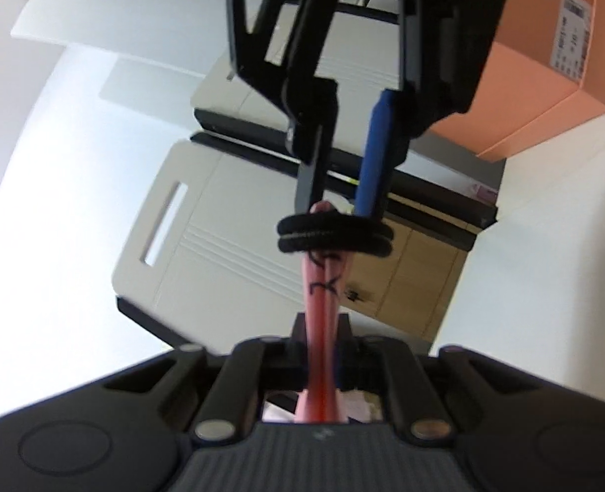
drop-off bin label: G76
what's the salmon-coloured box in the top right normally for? It's for storing or packing things.
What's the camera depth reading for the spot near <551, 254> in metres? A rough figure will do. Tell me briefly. About 0.25 m from the camera.
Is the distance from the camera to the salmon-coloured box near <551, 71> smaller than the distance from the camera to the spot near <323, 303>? no
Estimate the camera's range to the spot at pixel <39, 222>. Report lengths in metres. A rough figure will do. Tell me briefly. Around 1.69 m.
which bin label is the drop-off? Bin G76
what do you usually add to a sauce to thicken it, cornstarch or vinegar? Cornstarch
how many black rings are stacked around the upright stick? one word Two
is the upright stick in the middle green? No, it's pinkish red.
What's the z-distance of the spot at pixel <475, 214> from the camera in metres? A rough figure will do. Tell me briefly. Looks like 0.45 m.
